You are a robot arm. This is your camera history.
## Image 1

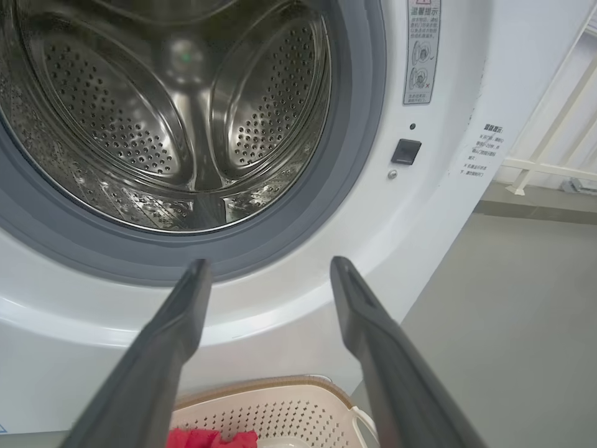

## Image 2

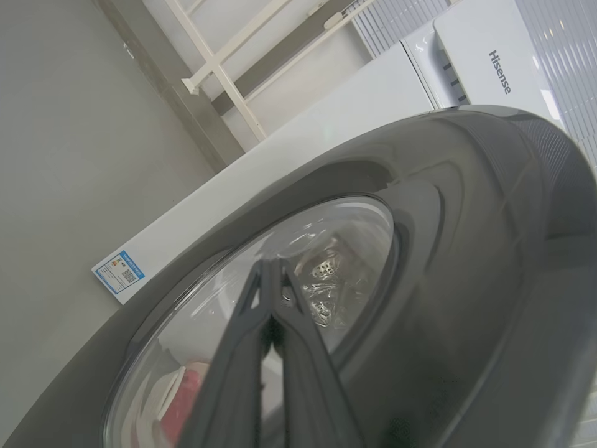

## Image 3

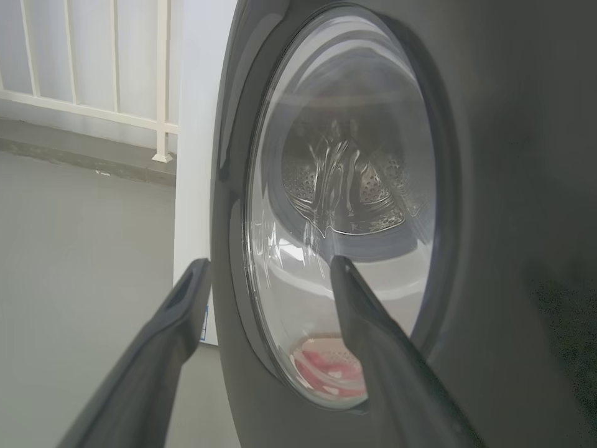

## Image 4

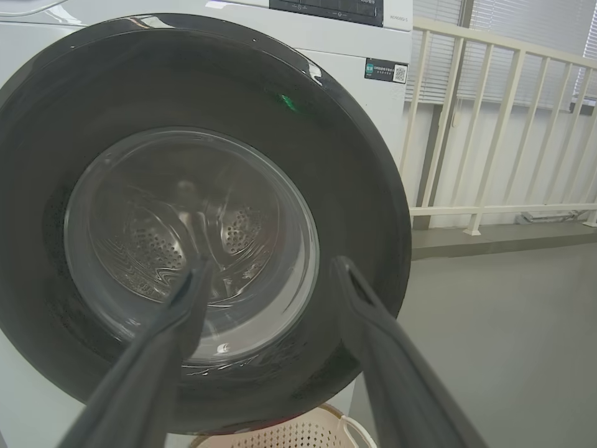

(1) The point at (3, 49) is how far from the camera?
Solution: 9.6 in
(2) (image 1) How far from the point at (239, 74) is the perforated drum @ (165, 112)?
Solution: 5.4 in
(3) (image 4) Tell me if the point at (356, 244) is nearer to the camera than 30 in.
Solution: yes
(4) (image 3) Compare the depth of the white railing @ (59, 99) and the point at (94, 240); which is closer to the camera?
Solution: the point at (94, 240)
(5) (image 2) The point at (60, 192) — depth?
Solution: 23.1 in
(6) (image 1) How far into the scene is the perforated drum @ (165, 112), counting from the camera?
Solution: 18.7 in
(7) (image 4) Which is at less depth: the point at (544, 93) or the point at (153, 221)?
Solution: the point at (153, 221)
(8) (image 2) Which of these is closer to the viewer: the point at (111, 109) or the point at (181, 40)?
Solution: the point at (111, 109)
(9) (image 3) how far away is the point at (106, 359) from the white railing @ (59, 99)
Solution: 38.1 in
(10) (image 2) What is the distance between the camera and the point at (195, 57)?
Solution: 39.7 in
